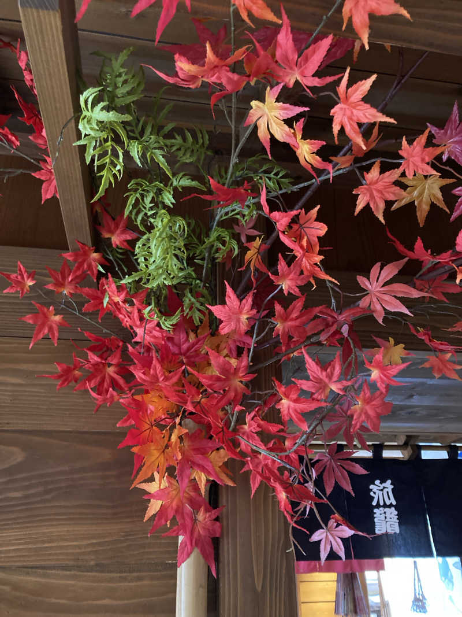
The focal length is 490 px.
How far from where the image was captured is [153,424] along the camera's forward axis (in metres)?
0.81

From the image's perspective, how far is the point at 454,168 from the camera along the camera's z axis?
1609 millimetres

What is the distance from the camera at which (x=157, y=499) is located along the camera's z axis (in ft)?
2.75

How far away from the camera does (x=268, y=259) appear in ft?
4.49

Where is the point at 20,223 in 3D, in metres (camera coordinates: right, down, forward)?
(-0.57, -0.23, 1.34)

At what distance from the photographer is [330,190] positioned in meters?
1.56

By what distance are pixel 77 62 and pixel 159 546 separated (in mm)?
950

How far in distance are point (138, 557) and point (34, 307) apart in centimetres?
63

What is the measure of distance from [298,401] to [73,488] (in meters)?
0.60

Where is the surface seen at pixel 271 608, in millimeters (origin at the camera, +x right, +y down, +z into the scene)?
(81, 604, 999)

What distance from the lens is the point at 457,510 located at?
12.3ft

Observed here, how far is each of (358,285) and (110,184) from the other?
0.77 meters

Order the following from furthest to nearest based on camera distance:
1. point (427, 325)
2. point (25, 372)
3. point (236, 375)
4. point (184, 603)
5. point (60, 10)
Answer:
point (427, 325) → point (25, 372) → point (184, 603) → point (236, 375) → point (60, 10)

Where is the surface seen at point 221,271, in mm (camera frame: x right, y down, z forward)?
(-24, -92, 1235)

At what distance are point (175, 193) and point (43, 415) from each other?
2.24 ft

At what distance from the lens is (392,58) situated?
1.19 meters

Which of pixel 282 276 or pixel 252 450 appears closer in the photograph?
pixel 282 276

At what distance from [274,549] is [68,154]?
873 mm

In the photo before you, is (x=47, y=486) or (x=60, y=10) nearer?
(x=60, y=10)

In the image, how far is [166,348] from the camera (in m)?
0.83

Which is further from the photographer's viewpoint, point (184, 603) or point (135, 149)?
point (184, 603)

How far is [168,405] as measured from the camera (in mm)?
857

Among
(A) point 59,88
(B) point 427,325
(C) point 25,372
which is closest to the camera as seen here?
(A) point 59,88
